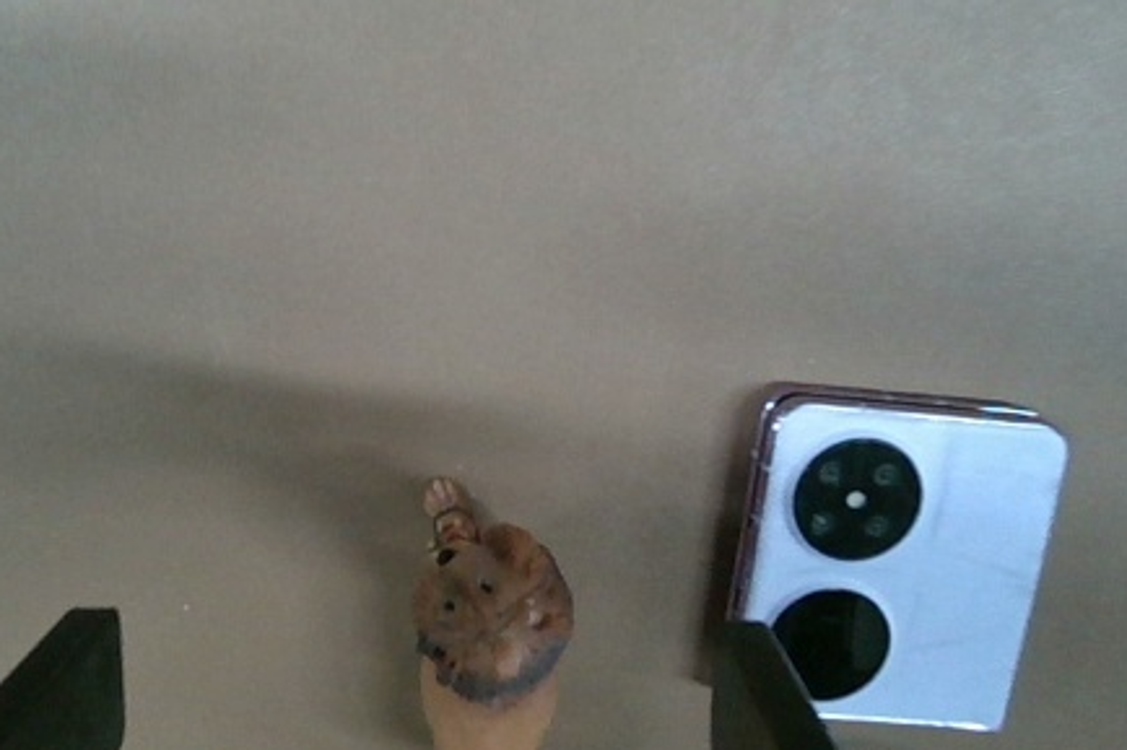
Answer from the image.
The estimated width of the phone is 7.5 cm.
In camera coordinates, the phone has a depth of 24.2 cm.
